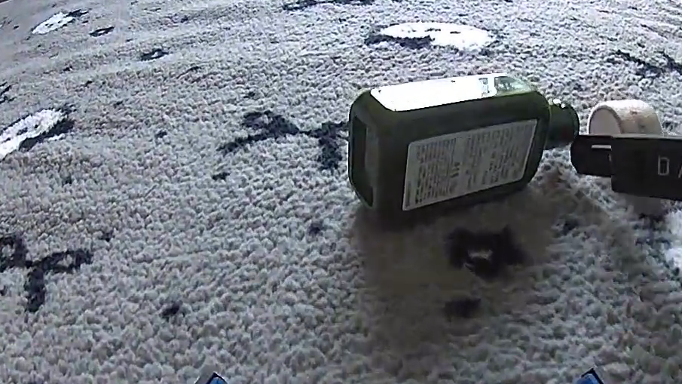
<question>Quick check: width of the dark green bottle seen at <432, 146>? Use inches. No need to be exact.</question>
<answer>Around 2 inches</answer>
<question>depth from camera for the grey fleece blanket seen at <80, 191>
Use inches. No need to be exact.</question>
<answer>Around 8 inches</answer>
